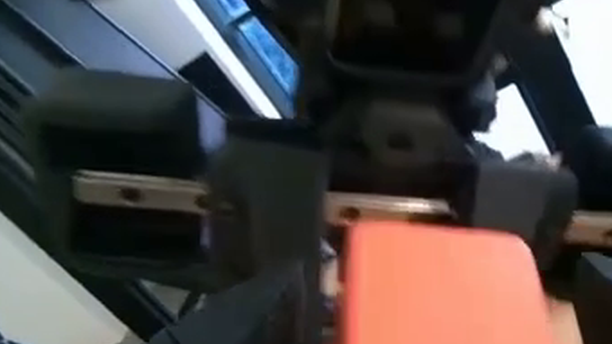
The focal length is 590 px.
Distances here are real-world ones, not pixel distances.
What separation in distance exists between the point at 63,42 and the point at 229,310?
3.081m

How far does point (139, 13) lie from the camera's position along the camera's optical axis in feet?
10.770

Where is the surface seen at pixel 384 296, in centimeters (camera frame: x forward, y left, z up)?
(9.6, -1.3, -2.1)

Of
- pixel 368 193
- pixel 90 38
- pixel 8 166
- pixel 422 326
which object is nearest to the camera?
pixel 422 326

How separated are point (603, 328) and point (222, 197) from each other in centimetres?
10.8

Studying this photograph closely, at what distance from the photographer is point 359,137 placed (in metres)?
0.158

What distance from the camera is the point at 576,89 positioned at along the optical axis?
0.826 meters

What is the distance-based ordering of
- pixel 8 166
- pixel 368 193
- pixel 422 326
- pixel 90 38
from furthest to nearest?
1. pixel 90 38
2. pixel 8 166
3. pixel 368 193
4. pixel 422 326

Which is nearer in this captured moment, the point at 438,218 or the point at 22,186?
the point at 438,218

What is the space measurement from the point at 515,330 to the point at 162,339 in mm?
56

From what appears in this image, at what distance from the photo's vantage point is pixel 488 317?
0.094m

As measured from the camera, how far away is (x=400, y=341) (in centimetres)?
9.1

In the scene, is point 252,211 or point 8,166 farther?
point 8,166

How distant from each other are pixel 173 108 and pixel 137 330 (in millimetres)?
533

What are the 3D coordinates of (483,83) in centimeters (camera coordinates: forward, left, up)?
(16.4, -5.2, 2.6)

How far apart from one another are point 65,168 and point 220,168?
0.042 meters

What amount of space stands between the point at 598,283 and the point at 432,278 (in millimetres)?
27

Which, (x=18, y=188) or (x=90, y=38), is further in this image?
(x=90, y=38)

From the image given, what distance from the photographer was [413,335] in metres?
0.092

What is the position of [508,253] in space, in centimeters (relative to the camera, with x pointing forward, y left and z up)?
(10.2, -3.7, -1.5)

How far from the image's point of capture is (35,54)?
9.221 ft

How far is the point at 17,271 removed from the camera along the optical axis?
9.766 ft

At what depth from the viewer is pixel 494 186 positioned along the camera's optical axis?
149 mm
